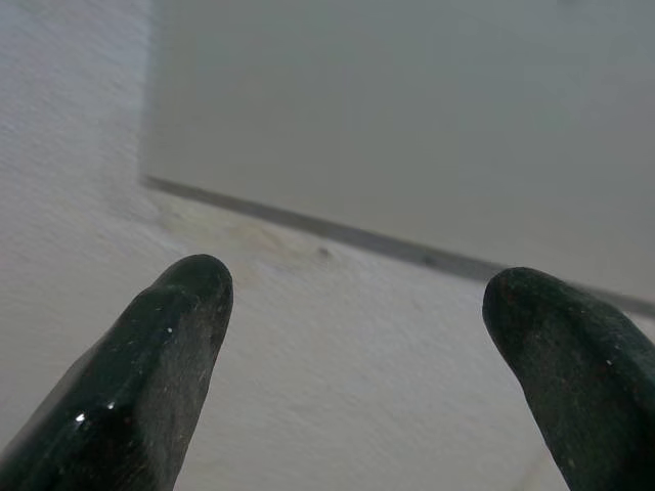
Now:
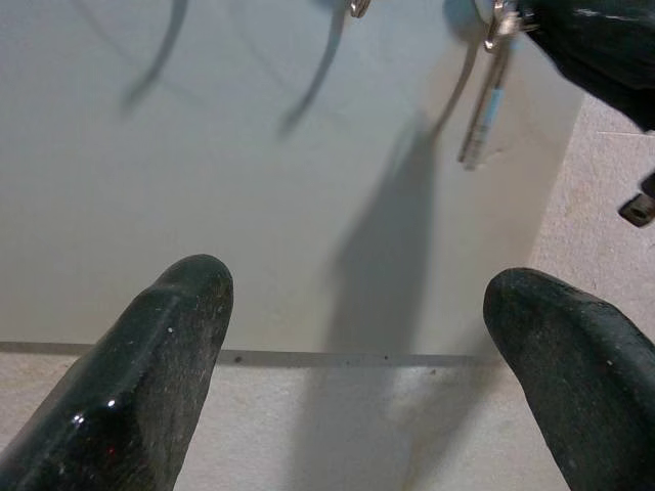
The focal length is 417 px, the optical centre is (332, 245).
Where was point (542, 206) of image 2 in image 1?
out of view
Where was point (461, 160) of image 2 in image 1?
out of view
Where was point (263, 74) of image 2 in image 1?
out of view
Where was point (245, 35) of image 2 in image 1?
out of view
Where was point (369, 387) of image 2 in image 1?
hidden
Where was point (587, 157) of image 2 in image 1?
out of view
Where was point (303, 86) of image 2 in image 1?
out of view
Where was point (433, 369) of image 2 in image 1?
hidden
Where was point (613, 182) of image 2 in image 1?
out of view
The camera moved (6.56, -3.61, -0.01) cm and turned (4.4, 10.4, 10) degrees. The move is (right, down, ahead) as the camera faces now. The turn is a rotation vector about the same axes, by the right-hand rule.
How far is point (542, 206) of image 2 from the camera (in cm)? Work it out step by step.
In image 1: out of view, so can't triangulate
Depth by eye ≈ 22.5 cm
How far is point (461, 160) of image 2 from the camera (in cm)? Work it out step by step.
In image 1: out of view, so can't triangulate
Depth by eye ≈ 20.3 cm
